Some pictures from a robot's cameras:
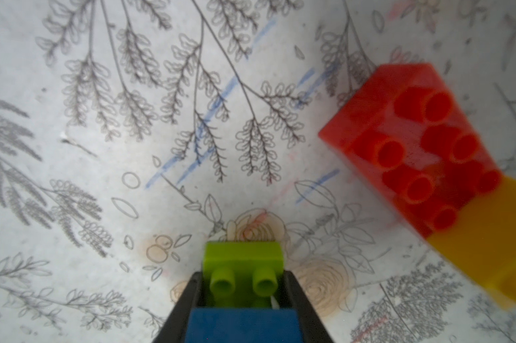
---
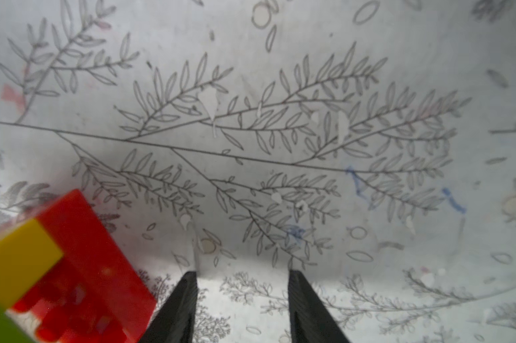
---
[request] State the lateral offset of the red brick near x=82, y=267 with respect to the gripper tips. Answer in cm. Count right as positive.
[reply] -6.0
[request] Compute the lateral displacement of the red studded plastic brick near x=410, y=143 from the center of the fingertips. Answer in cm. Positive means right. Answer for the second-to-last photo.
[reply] +4.9
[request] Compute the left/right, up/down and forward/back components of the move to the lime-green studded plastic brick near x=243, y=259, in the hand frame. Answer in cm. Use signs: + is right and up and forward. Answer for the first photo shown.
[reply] +0.0, +1.6, -0.2
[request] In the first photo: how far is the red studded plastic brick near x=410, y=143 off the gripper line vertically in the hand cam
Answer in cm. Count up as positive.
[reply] +6.1
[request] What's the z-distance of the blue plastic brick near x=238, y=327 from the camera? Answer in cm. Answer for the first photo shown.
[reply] 6.4
